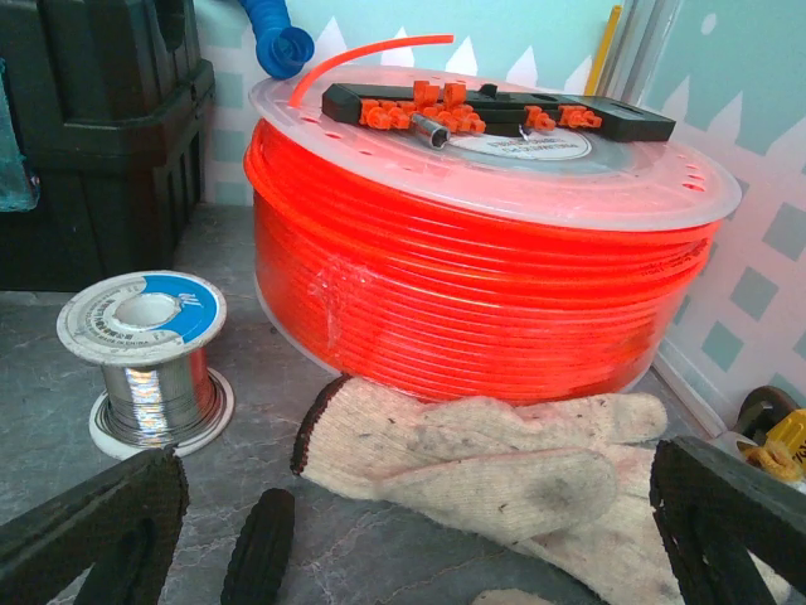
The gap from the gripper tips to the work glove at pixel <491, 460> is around 5 in.
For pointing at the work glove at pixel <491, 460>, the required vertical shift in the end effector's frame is down.
